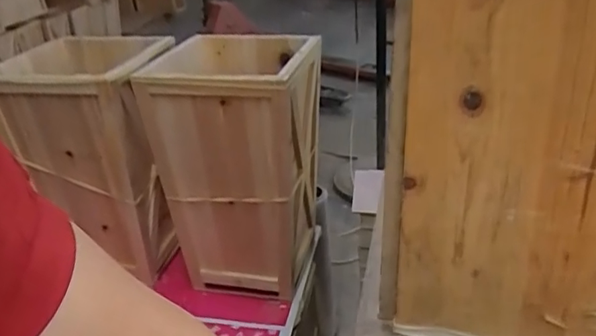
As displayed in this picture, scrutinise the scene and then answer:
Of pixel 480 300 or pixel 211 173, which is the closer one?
pixel 480 300

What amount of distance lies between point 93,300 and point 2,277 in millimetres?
48

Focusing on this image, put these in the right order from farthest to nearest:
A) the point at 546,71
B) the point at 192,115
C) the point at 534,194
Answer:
the point at 192,115 → the point at 534,194 → the point at 546,71

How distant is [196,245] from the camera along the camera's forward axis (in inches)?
37.85

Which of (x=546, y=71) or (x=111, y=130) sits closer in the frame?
(x=546, y=71)

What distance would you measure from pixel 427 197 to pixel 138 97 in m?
0.523

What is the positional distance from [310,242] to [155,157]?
38.6 cm

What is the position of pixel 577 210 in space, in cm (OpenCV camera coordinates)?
(24.8, 3.8, 46.5)

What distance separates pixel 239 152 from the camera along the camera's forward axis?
839mm

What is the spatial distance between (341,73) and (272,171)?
1.980m

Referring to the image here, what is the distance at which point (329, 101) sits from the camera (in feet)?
8.020

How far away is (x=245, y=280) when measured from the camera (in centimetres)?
97.9

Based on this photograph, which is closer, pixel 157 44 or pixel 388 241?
pixel 388 241

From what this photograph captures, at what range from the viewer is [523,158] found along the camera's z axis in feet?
1.486

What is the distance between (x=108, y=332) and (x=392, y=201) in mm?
343

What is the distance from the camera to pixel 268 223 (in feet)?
2.938

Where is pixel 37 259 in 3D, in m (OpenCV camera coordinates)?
(-0.110, 0.038, 0.222)

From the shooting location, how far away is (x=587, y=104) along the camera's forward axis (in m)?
0.418

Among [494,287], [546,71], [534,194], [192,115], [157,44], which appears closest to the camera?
[546,71]

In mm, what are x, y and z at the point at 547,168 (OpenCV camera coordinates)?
(215, 0, 453)

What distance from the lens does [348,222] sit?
5.832 ft

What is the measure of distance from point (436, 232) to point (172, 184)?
0.528m

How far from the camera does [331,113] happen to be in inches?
92.92
